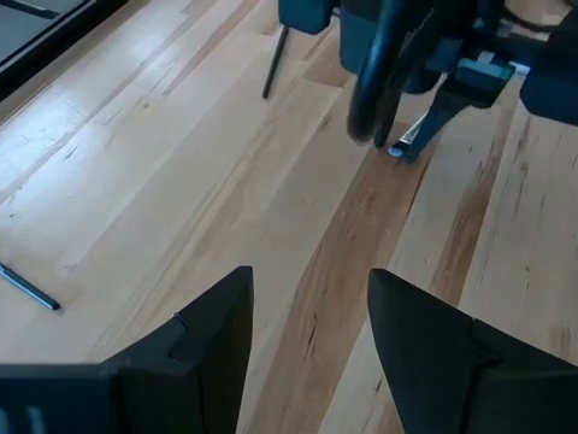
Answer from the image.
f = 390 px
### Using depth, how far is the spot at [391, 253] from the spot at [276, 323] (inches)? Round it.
~3 in

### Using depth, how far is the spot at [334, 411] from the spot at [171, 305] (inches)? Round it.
~4 in

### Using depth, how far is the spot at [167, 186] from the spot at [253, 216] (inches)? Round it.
~3 in

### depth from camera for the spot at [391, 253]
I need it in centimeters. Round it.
~24 cm

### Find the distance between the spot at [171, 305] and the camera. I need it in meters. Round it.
~0.23 m

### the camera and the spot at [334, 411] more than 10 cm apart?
Yes

